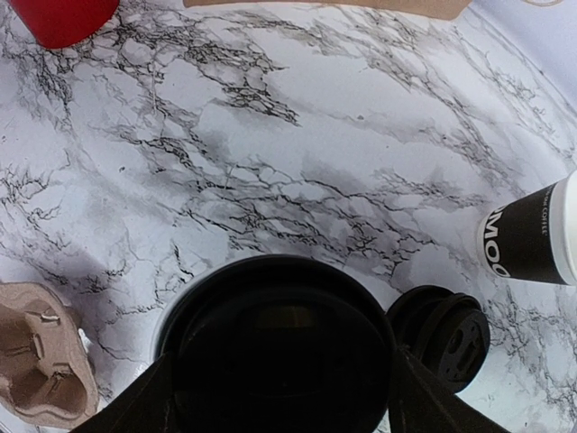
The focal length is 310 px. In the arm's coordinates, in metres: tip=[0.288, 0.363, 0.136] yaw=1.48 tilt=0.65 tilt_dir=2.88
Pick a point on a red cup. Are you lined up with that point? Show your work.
Red cup: pixel (59, 23)
Going straight down, the gripper lands at: (284, 371)
Error right in the image ≈ -0.195 m
Error up in the image ≈ 0.245 m
Image right, in the arm's axes = (cos(yaw), sin(yaw)) = (cos(1.48), sin(1.48)) = (0.091, 0.996)
Image up, in the arm's axes = (-sin(yaw), cos(yaw)) = (-0.996, 0.091)
Move = error right × image right + error up × image up = -0.195 × (0.091, 0.996) + 0.245 × (-0.996, 0.091) = (-0.262, -0.172) m
New position = tip + move = (0.288, 0.363) + (-0.262, -0.172) = (0.026, 0.191) m
Distance to move = √((-0.262)² + (-0.172)²) = 0.313 m
Lined up (within 0.02 m)? 0.313 ≥ 0.02, so no
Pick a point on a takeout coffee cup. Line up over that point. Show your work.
Takeout coffee cup: pixel (527, 236)
Going straight down, the gripper lands at: (284, 371)
Error right in the image ≈ 0.190 m
Error up in the image ≈ 0.048 m
Image right, in the arm's axes = (cos(yaw), sin(yaw)) = (cos(1.48), sin(1.48)) = (0.091, 0.996)
Image up, in the arm's axes = (-sin(yaw), cos(yaw)) = (-0.996, 0.091)
Move = error right × image right + error up × image up = 0.190 × (0.091, 0.996) + 0.048 × (-0.996, 0.091) = (-0.031, 0.194) m
New position = tip + move = (0.288, 0.363) + (-0.031, 0.194) = (0.257, 0.557) m
Distance to move = √((-0.031)² + 0.194²) = 0.196 m
Lined up before the move (within 0.02 m)? 0.196 ≥ 0.02, so no
